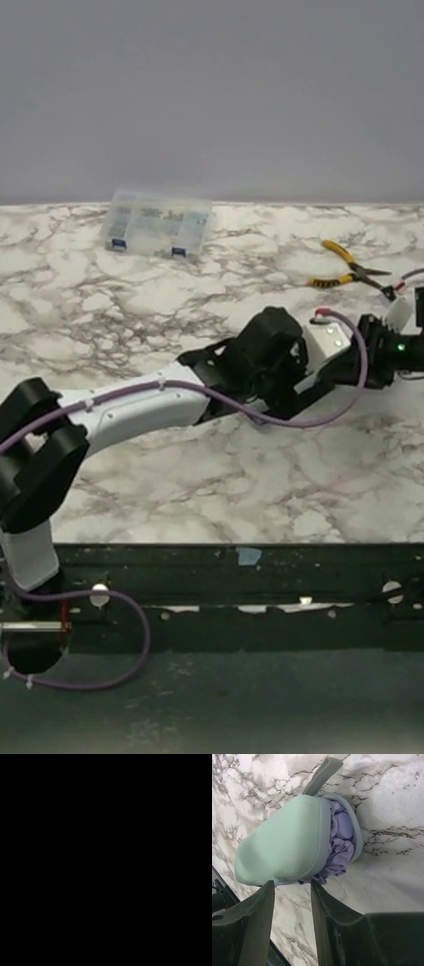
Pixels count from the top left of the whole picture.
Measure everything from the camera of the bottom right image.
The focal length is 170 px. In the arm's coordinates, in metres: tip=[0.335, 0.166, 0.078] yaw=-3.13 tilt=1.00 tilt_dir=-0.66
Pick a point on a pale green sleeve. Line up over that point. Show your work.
Pale green sleeve: pixel (285, 846)
Where the gripper would land: (292, 883)
Gap right in the picture ~ 0.008 m (measured parallel to the ground, though from here the point appears left of the landing spot)
Gap up in the picture ~ 0.036 m
Picture right, in the arm's axes = (cos(yaw), sin(yaw)) = (cos(-3.13), sin(-3.13)) = (-1.000, -0.012)
Picture up, in the arm's axes = (-sin(yaw), cos(yaw)) = (0.012, -1.000)
Move = gap right * picture right + gap up * picture up = 0.008 * (-1.000, -0.012) + 0.036 * (0.012, -1.000) = (-0.008, -0.036) m
New position = tip + move = (0.335, 0.166) + (-0.008, -0.036) = (0.327, 0.130) m
Distance to move = sqrt((-0.008)**2 + (-0.036)**2) = 0.037 m
Already lined up (within 0.02 m)? 0.037 >= 0.02, so no
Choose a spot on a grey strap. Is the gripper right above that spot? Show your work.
Grey strap: pixel (322, 774)
Where the gripper would land: (292, 883)
Gap right in the picture ~ 0.008 m
Gap up in the picture ~ 0.087 m
Picture right, in the arm's axes = (cos(yaw), sin(yaw)) = (cos(-3.13), sin(-3.13)) = (-1.000, -0.012)
Picture up, in the arm's axes = (-sin(yaw), cos(yaw)) = (0.012, -1.000)
Move = gap right * picture right + gap up * picture up = 0.008 * (-1.000, -0.012) + 0.087 * (0.012, -1.000) = (-0.007, -0.087) m
New position = tip + move = (0.335, 0.166) + (-0.007, -0.087) = (0.328, 0.079) m
Distance to move = sqrt((-0.007)**2 + (-0.087)**2) = 0.087 m
Lined up (within 0.02 m)? 0.087 >= 0.02, so no
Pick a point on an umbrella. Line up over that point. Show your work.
Umbrella: pixel (340, 838)
Where the gripper would land: (292, 883)
Gap right in the picture ~ 0.028 m
Gap up in the picture ~ 0.040 m
Picture right, in the arm's axes = (cos(yaw), sin(yaw)) = (cos(-3.13), sin(-3.13)) = (-1.000, -0.012)
Picture up, in the arm's axes = (-sin(yaw), cos(yaw)) = (0.012, -1.000)
Move = gap right * picture right + gap up * picture up = 0.028 * (-1.000, -0.012) + 0.040 * (0.012, -1.000) = (-0.028, -0.040) m
New position = tip + move = (0.335, 0.166) + (-0.028, -0.040) = (0.307, 0.126) m
Distance to move = sqrt((-0.028)**2 + (-0.040)**2) = 0.049 m
Already lined up (within 0.02 m)? 0.049 >= 0.02, so no
